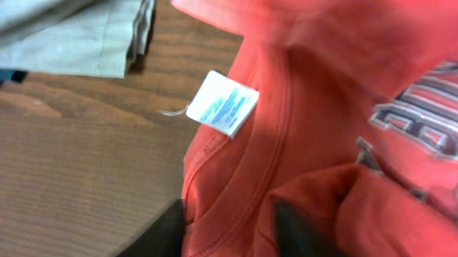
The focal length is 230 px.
the red cloth near column 334, row 54 horizontal side vs hand = Right
axial distance tip to the red cloth near column 334, row 54 = 0.07 m
